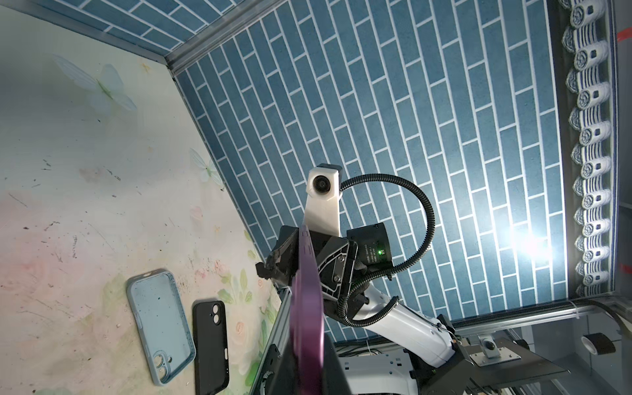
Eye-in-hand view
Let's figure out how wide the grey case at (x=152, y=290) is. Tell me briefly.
Measured across, the grey case at (x=152, y=290) comes to 3.0 in.
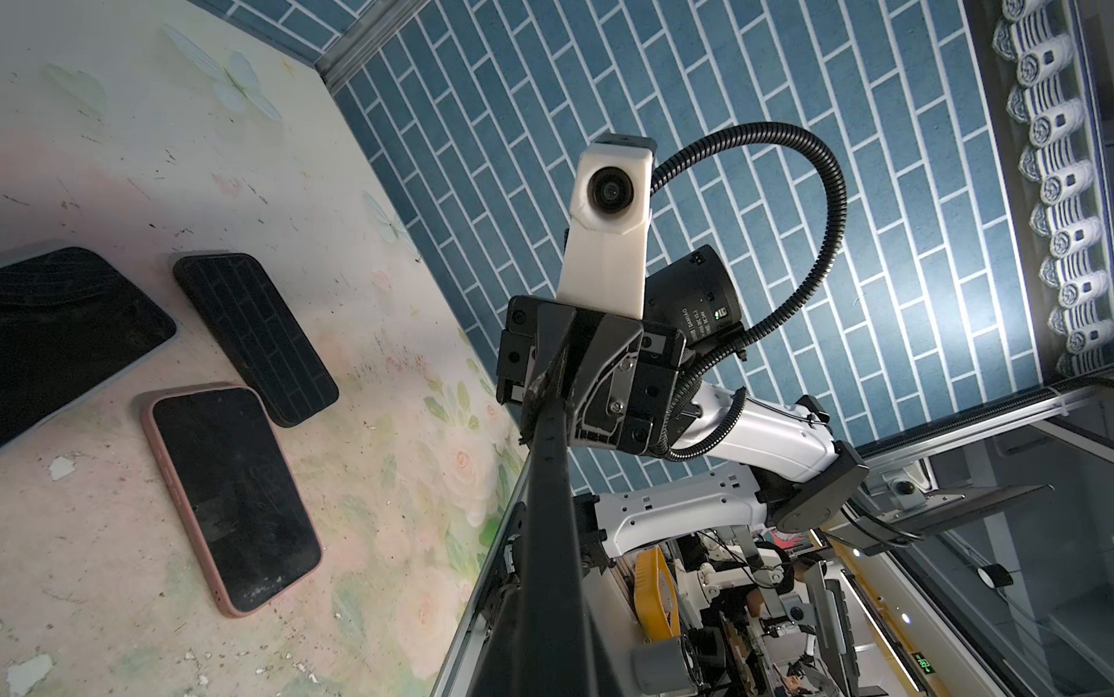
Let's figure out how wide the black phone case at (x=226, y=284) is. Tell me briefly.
Measured across, the black phone case at (x=226, y=284) comes to 2.7 in.
